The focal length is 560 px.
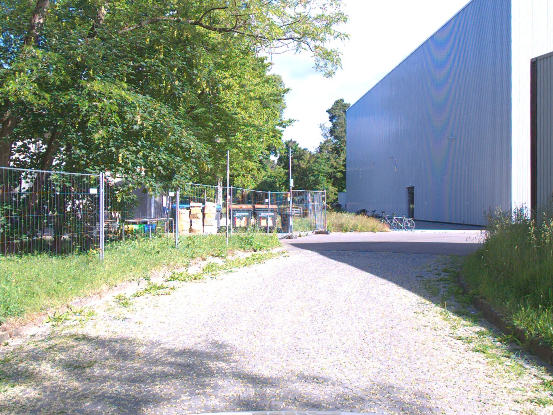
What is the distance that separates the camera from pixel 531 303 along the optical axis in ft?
24.2

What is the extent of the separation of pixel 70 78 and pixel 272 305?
7376mm

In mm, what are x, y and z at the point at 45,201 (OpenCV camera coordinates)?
(-5484, -129, 13128)

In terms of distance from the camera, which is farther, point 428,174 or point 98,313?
point 428,174

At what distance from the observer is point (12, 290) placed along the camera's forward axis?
7409 mm

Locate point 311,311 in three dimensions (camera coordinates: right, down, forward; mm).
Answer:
(492, 1381, 7807)

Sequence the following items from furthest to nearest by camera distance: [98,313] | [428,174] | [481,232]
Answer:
[428,174] > [481,232] > [98,313]

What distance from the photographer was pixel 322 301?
8.65 m

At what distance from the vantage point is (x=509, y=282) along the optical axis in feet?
29.1

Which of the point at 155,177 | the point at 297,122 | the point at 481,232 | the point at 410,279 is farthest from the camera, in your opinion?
the point at 297,122

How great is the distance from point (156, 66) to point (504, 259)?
835 centimetres

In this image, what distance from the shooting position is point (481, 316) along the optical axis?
8.04 m

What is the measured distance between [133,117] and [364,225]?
21555mm

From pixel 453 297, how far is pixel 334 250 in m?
7.90

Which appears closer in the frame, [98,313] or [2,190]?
[98,313]

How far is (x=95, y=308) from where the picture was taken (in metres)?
8.20

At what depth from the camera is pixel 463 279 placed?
11.0 m

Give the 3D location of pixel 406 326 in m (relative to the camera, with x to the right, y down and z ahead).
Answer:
(1.62, 1.42, 7.02)

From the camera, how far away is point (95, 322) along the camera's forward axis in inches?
281

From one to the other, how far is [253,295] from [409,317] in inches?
109

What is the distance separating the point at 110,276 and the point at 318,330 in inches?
187

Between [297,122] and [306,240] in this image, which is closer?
[306,240]

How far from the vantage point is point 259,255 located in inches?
628
